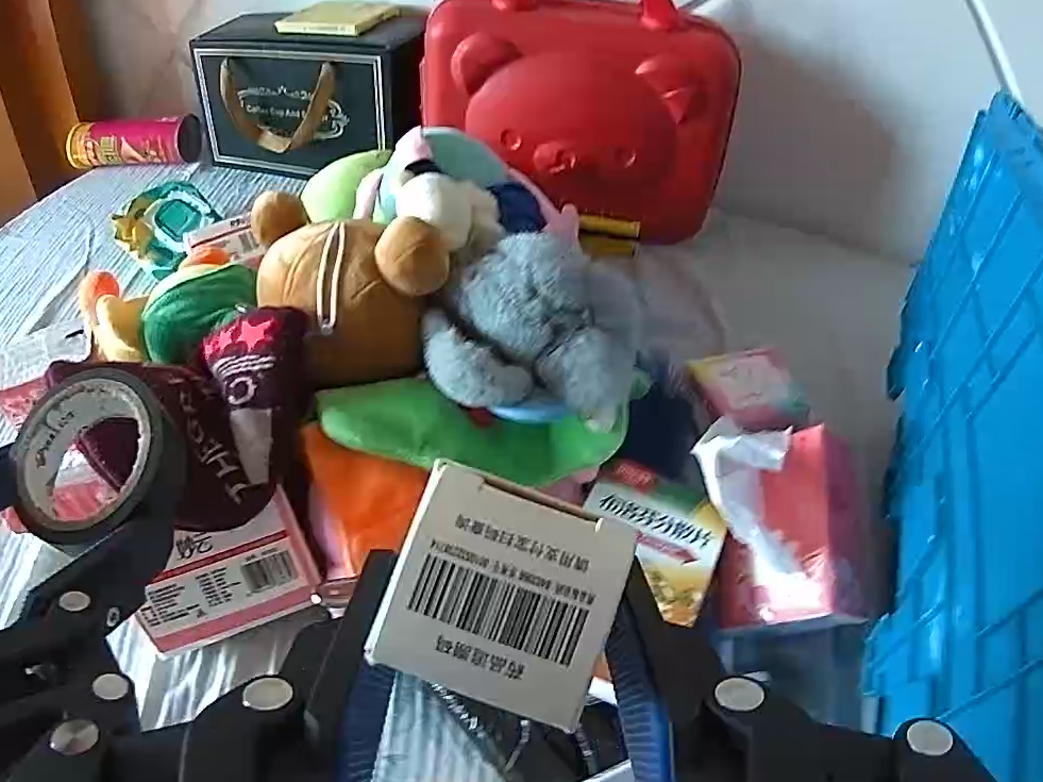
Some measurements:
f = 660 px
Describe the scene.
A gripper holds a small white box with a barcode over a cluttered, cloth-covered surface. Plush toys are piled in the middle, with boxes, a roll of tape and a dark sock-like item around them. A red case with a bear face stands at the back and a blue plastic crate is on the right.
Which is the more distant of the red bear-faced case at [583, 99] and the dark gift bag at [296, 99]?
the dark gift bag
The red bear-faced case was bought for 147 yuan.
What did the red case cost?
The red case cost 147 yuan.
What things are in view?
Plush toys, boxes, a tape roll, a red case, a pink can, a dark gift box, a tissue pack, a blue crate
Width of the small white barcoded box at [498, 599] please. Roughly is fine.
29 mm
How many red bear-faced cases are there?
One
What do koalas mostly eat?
Eucalyptus leaves
